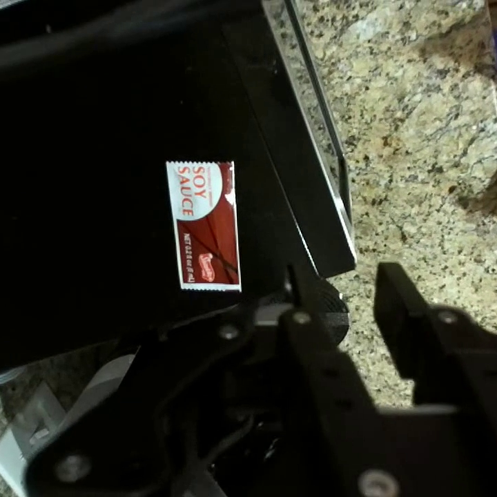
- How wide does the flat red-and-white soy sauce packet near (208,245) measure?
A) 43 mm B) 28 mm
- A
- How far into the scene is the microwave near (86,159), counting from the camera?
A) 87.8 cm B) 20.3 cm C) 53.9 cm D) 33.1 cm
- D
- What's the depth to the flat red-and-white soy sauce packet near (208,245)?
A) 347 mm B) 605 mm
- A
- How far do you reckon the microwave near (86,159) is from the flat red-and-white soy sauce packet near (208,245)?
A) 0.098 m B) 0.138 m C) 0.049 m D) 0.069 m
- A
